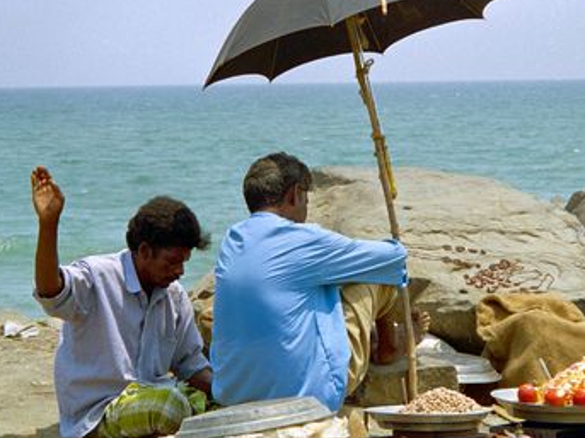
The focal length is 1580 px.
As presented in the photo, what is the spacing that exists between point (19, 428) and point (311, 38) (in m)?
2.84

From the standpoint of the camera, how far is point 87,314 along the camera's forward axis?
800cm

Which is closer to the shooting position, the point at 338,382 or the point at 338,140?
the point at 338,382

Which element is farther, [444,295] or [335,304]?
[444,295]

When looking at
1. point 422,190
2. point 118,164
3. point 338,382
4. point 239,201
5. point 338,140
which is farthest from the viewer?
point 338,140

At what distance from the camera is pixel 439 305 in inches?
381

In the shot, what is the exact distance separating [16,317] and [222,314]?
7.97 metres

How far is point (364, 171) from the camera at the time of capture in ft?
41.2

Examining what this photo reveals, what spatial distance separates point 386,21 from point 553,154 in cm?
4772

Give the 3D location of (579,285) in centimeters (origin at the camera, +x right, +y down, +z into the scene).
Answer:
(187, 43, 1019)

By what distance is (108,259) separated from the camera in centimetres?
809

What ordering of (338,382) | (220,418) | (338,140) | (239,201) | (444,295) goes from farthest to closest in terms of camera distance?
(338,140) > (239,201) > (444,295) > (338,382) > (220,418)

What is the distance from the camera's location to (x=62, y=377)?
811cm

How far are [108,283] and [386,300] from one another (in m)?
1.44

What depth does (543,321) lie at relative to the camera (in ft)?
30.2

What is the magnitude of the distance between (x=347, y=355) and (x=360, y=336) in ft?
0.81

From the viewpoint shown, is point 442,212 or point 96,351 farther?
point 442,212

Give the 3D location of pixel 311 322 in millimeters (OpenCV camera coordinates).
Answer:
(86, 475, 7210)

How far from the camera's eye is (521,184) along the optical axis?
43276 millimetres

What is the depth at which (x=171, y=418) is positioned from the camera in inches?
310

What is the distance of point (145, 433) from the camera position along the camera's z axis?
26.3ft

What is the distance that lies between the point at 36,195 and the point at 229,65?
4.73ft

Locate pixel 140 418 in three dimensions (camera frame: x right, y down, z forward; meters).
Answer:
(-0.75, 0.99, 7.91)
